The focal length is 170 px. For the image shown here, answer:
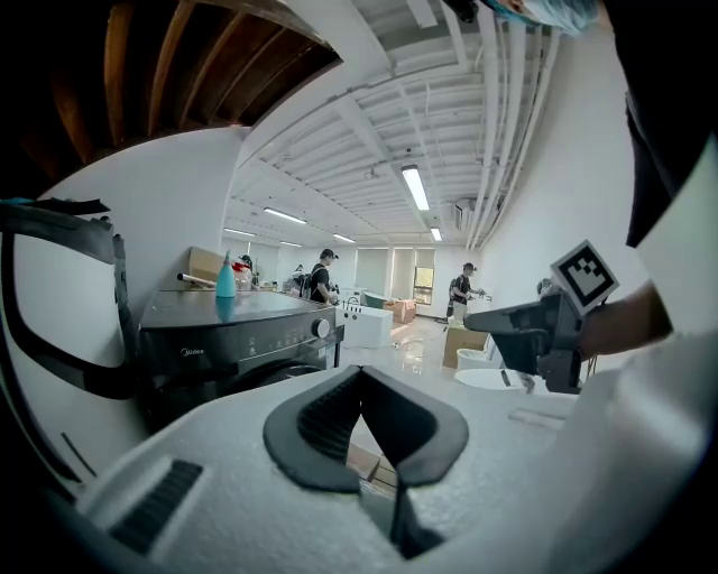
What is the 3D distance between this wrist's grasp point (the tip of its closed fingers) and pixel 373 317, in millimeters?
3142

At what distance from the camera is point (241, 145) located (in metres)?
1.32

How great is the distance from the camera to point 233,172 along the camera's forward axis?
1.36 meters

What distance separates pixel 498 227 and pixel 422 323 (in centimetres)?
343.0

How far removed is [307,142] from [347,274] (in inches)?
166.03

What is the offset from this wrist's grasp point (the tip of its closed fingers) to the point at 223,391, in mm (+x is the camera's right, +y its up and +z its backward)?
(-324, -203, -184)

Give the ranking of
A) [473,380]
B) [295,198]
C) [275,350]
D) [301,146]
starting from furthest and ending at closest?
[295,198] > [301,146] > [473,380] > [275,350]

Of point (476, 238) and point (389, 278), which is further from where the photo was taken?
point (389, 278)

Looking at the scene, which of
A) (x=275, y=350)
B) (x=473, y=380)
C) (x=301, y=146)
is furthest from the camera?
(x=301, y=146)

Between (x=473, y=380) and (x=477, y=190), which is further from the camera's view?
(x=477, y=190)

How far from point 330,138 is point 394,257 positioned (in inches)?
160.16

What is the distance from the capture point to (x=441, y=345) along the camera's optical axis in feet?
10.60

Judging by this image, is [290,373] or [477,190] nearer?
[290,373]

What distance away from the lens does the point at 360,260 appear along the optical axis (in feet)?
18.33

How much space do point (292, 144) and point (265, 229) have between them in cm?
373.1

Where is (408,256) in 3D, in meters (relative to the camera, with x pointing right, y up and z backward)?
(1.594, 0.852, -5.235)

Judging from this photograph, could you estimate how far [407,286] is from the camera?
207.50 inches

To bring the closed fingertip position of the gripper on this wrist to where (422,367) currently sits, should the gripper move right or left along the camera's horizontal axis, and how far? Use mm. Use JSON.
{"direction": "right", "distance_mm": 968}

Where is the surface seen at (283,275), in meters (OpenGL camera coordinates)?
(-2.735, 0.277, -5.845)

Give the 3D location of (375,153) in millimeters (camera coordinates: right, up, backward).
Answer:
(193, 1524, -1697)

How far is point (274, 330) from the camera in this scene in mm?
418

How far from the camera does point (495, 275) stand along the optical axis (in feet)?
9.64

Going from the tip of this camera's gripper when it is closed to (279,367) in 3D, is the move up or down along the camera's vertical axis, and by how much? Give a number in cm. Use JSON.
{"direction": "down", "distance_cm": 18.9}

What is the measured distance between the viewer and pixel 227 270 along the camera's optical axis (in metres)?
0.59

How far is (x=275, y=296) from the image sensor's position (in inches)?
29.72

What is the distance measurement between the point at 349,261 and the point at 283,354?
5.32m

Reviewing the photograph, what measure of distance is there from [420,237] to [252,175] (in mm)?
4687
